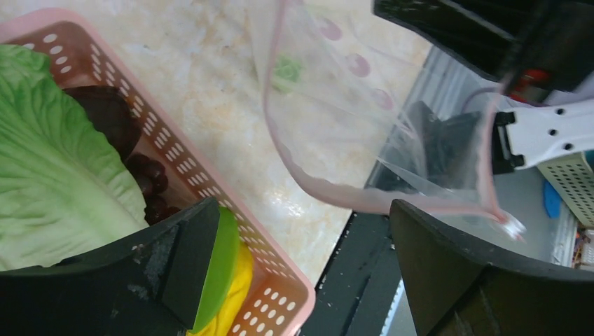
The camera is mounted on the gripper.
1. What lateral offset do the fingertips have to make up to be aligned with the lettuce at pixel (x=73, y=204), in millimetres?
In the left-right direction, the lettuce at pixel (x=73, y=204) is displaced from the claw by 114 mm to the left.
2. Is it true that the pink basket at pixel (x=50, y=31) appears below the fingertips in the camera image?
No.
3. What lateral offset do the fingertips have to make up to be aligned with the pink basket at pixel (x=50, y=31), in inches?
The off-center distance of the pink basket at pixel (x=50, y=31) from the gripper centerline is 6.5 in to the left.
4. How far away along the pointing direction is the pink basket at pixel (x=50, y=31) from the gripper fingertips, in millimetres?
Only counting the approach direction, the pink basket at pixel (x=50, y=31) is forward of the fingertip plane by 114 mm.
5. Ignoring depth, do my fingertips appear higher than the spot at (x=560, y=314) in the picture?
Yes.
